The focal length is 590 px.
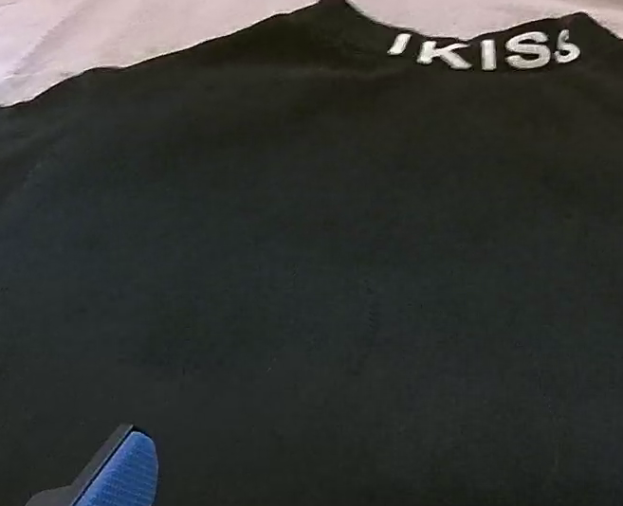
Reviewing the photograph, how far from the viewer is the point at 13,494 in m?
0.146

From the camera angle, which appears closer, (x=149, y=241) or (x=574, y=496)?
(x=574, y=496)

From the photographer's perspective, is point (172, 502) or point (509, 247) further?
point (509, 247)

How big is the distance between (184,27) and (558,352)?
250mm

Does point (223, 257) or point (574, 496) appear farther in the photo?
point (223, 257)

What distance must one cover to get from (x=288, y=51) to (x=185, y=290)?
5.05 inches

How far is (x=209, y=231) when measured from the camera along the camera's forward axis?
20.4cm

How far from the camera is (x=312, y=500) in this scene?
0.480 feet

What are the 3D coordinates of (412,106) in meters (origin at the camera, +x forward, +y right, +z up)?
(0.235, 0.041, 0.061)

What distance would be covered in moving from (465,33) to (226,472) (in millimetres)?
236

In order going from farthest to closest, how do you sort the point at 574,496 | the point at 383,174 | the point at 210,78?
1. the point at 210,78
2. the point at 383,174
3. the point at 574,496

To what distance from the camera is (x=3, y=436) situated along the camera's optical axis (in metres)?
0.157

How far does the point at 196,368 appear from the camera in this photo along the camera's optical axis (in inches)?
6.79

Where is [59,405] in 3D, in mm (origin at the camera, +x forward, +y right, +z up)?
(164, -79, -45)

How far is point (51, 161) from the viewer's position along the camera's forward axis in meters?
0.228

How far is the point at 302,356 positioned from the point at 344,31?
164mm

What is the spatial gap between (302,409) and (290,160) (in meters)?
0.099

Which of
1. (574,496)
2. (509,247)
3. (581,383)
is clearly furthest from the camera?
(509,247)

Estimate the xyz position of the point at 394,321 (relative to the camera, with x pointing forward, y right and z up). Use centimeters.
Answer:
(17.9, 2.6, -2.1)

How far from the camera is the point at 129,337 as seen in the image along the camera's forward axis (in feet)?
0.588

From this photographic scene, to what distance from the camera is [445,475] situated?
148 millimetres

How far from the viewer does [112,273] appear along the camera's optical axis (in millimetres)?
194

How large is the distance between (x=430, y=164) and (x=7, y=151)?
0.184 m
